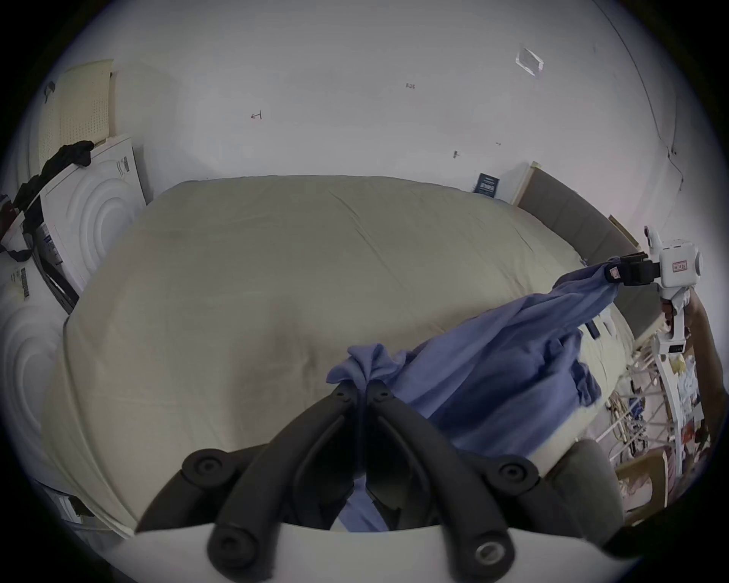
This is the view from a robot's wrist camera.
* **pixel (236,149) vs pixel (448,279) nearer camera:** pixel (448,279)
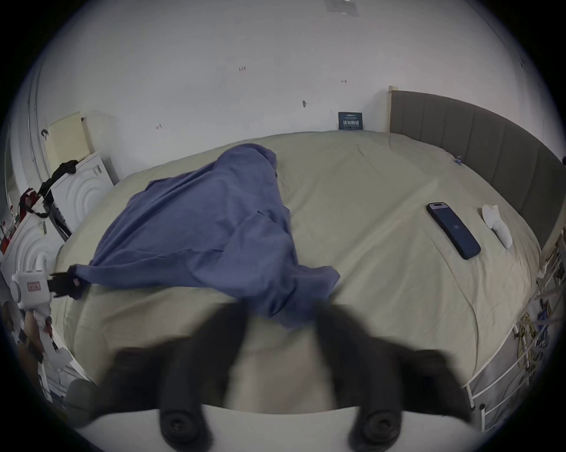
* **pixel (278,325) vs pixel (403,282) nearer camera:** pixel (278,325)
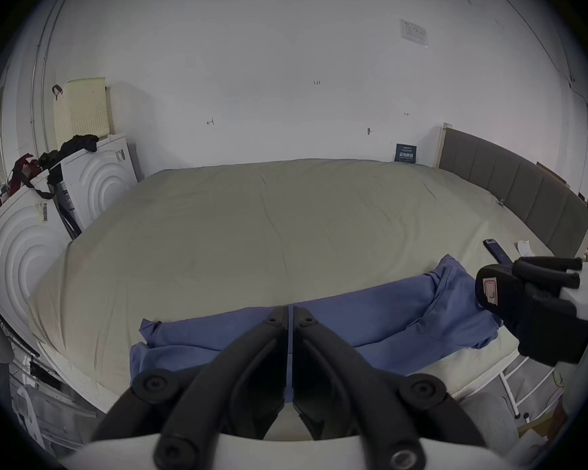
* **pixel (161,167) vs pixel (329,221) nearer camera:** pixel (329,221)
